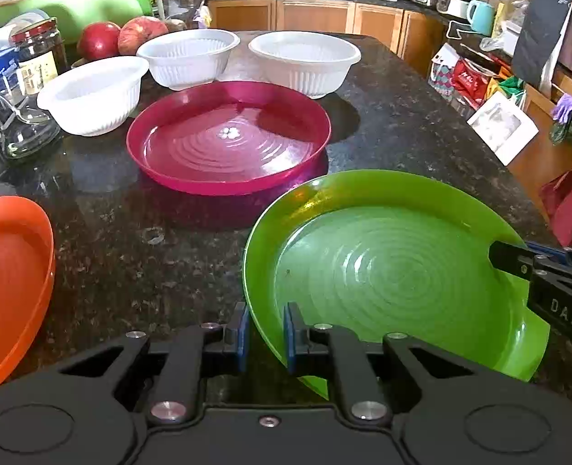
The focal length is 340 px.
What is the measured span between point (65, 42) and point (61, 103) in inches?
19.42

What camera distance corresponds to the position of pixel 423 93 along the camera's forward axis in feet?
1.379

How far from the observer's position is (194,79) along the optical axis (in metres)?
0.359

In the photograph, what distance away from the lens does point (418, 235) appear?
21.0cm

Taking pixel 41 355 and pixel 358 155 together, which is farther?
pixel 358 155

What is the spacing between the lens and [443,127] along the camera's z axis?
1.168ft

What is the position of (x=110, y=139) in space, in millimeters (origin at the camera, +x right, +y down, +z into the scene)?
(-182, -97, 311)

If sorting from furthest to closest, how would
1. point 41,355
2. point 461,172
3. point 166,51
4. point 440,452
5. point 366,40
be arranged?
point 366,40
point 166,51
point 461,172
point 41,355
point 440,452

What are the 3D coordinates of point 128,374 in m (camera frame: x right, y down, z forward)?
(-0.038, 0.034, 0.070)

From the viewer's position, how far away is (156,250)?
216mm

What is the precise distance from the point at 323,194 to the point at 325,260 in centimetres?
4.7

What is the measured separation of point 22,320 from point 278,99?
0.312 meters

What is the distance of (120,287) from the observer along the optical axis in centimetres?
19.4

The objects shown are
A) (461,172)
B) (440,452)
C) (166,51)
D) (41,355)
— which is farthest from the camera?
(166,51)

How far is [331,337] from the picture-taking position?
0.098 m

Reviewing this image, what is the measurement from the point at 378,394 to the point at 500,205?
0.274 m

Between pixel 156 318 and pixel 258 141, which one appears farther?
pixel 258 141

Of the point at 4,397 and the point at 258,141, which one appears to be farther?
the point at 258,141

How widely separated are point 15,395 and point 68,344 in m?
0.135

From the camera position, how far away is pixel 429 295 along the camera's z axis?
18.0 centimetres

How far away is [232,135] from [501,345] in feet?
0.909

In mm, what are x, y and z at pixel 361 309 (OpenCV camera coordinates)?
(40, 41, 175)

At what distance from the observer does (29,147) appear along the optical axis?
0.952 feet
